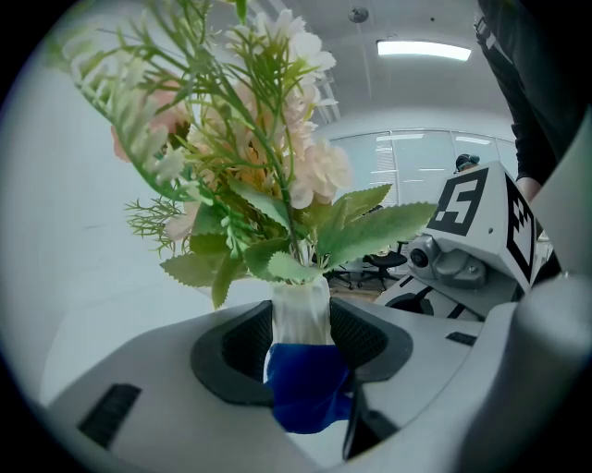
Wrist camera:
> When you look at this photo, can you tell me which of the two, the surface at (390, 122) or the surface at (318, 311), is positioned farther away from the camera that took it? Tell me briefly.
the surface at (390, 122)
> Based on this photo, what's the distance between the white vase at (301, 309) and the surface at (313, 314)? [cm] Roughly is fine. Tell me briefly.
Approximately 1 centimetre.
> Find the depth of the surface at (313, 314). [cm] Roughly is fine. Tell me briefly.
Roughly 10 centimetres.
> Tell me by how much the surface at (355, 179) is farther from the camera than the white vase at (301, 309). [cm] Roughly is fine. Tell me briefly.
About 197 centimetres.
> How far away from the viewer does the surface at (394, 121) sit? [cm] Roughly is fine. Tell me briefly.
About 159 centimetres from the camera.
